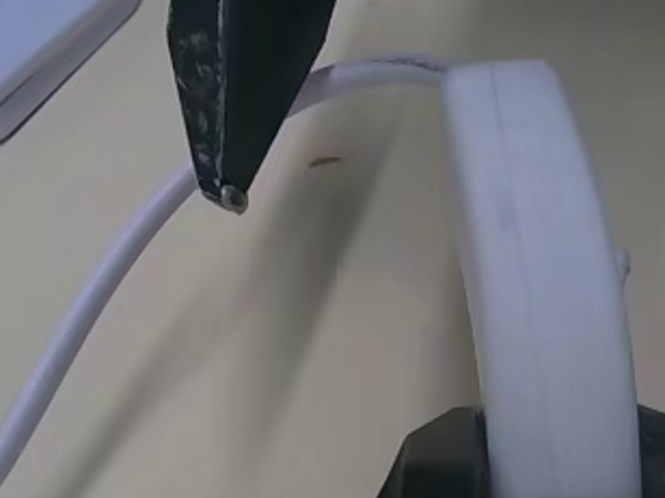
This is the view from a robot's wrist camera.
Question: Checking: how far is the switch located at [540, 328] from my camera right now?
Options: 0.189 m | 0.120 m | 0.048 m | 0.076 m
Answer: 0.076 m

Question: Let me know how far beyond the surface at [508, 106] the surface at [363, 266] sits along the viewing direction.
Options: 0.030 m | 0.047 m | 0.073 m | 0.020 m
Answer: 0.073 m

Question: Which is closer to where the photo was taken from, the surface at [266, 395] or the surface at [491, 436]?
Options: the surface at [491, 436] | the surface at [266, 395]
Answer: the surface at [491, 436]

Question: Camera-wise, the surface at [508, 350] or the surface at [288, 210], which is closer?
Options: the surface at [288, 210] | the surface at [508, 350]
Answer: the surface at [508, 350]

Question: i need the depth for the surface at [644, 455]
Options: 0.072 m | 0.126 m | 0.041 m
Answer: 0.072 m

